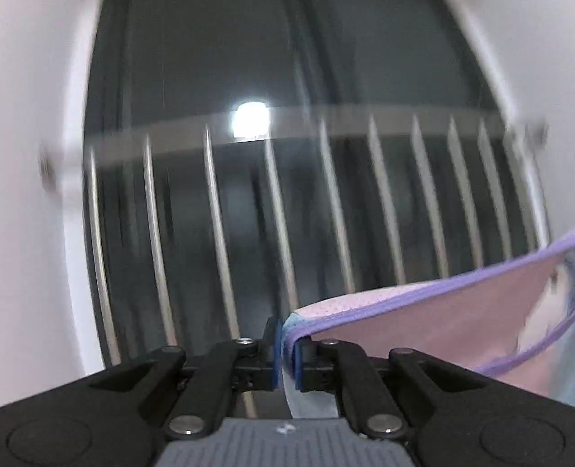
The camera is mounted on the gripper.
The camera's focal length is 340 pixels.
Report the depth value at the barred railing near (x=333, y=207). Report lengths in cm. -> 82.4 centimetres.
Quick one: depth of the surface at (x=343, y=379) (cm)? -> Roughly 7.7 centimetres.
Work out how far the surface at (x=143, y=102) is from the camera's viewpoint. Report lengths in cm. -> It's 80.9 centimetres away.
